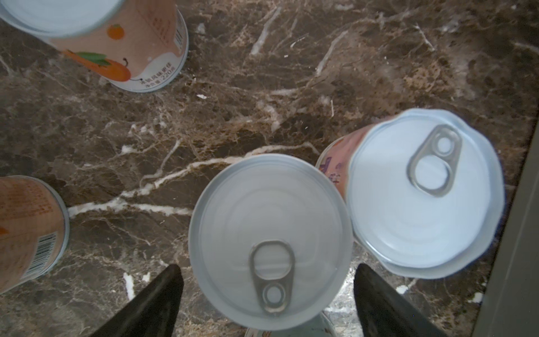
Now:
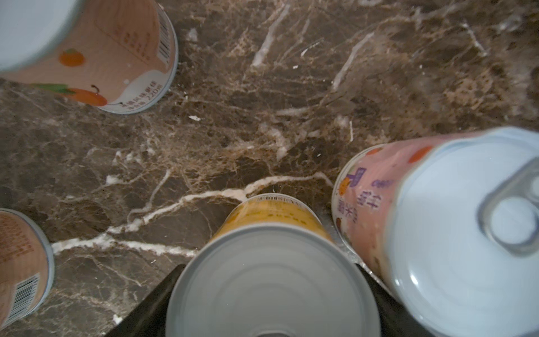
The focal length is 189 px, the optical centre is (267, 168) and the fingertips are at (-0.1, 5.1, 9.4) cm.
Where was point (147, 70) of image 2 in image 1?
[165, 51]
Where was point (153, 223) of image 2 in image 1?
[163, 188]
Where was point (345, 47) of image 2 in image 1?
[326, 41]
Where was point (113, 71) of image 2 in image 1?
[142, 48]
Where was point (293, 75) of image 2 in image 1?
[284, 63]
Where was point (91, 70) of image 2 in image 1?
[127, 44]
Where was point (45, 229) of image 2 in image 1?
[62, 195]
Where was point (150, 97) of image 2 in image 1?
[164, 76]
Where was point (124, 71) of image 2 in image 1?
[149, 49]
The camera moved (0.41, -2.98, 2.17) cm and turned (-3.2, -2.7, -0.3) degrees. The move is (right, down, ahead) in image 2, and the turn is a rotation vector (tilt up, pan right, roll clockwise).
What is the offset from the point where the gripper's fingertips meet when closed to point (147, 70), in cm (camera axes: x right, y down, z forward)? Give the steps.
Match in image 1: (165, 51)
Lens distortion: small, but non-square pixels can throw off triangulation
Depth ≈ 10.3 cm
Right of the camera ≈ -6.5 cm
Down from the camera ≈ -5.0 cm
From the fingertips = (right, down, depth) − fingertips = (-6.5, -5.0, 10.3) − (-0.1, 5.1, 9.4) = (-6.4, -10.1, 0.9) cm
Would closing now pinch that exact spot? no
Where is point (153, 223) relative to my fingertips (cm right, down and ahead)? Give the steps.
Match in image 1: (163, 188)
Lens distortion: small
Corrected for the turn = (163, 188) rotated by (3.2, 2.7, 0.3) degrees = (175, 177)
Shift in y = 177 − 223 = -46 px
Pixels from centre = 177 − 168 = 9 px
Depth = (focal length × move down − pixels from centre × move ahead) / shift = (189 × (-2.98) − 9 × 2.17) / (-46) = (-563.22 − 19.53) / (-46) = -582.75 / (-46) = 12.7 cm
Right of the camera ≈ -7.6 cm
Down from the camera ≈ 3.5 cm
From the fingertips = (right, down, depth) − fingertips = (-7.6, 3.5, 12.7) − (-0.1, 5.1, 9.4) = (-7.5, -1.6, 3.3) cm
Would closing now pinch that exact spot? no
